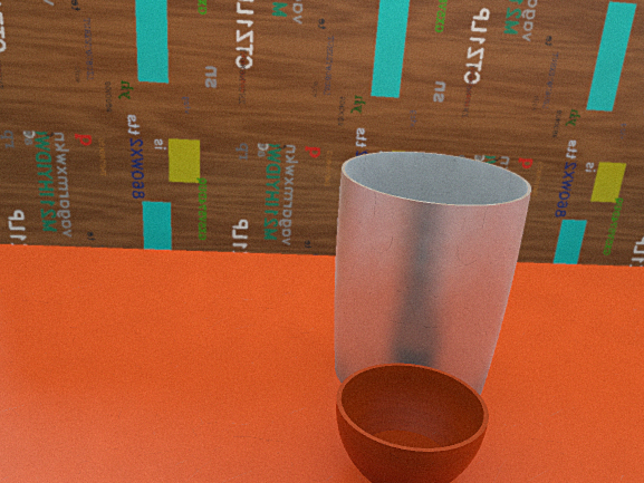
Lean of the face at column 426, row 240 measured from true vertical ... 1 degree
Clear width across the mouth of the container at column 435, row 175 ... 0.111 metres
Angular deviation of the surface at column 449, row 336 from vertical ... 3 degrees
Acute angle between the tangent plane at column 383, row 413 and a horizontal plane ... 62 degrees
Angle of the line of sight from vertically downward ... 69 degrees
